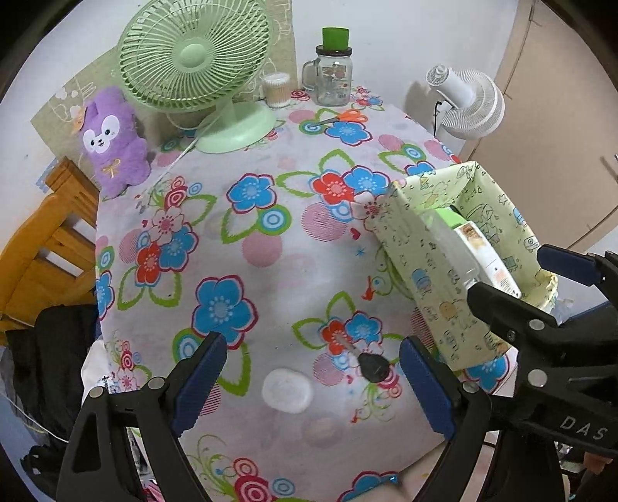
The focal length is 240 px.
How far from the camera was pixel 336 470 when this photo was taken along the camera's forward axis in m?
0.196

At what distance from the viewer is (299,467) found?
0.199 meters

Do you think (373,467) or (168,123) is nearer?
(373,467)

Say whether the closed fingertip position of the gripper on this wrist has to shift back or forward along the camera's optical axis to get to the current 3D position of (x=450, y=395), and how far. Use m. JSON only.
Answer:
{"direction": "back", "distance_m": 0.065}

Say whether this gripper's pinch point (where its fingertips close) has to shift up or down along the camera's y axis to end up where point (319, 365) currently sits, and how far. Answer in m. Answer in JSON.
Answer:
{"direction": "down", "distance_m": 0.070}

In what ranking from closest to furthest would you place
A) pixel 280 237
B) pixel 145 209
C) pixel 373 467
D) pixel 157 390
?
pixel 157 390, pixel 373 467, pixel 280 237, pixel 145 209

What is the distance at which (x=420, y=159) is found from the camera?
0.365 meters

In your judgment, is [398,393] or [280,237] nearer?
[398,393]

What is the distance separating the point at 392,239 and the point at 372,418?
20.4 centimetres

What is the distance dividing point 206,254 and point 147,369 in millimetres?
181

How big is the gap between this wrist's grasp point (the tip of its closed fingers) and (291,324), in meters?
0.138

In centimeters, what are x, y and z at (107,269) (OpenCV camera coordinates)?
(-35.0, -0.1, 29.7)

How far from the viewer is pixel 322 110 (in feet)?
1.405

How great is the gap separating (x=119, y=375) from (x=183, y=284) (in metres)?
0.177

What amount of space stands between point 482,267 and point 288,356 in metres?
0.246

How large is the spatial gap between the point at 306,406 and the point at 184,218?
31.3 centimetres

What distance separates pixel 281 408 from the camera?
228 millimetres

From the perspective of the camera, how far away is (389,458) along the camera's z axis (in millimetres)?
198

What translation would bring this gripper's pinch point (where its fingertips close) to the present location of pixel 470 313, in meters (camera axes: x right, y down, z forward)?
(0.135, 0.003, 0.037)

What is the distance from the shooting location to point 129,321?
264 millimetres

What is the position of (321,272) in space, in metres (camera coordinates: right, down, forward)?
(0.012, 0.003, 0.287)

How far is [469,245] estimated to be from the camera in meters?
0.235

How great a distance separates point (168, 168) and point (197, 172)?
0.080 meters

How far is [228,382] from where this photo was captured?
239 mm

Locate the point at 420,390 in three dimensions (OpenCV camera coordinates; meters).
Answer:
(0.047, 0.052, 0.085)

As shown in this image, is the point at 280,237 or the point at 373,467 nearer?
the point at 373,467

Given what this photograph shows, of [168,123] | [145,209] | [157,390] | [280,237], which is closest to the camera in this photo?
[157,390]
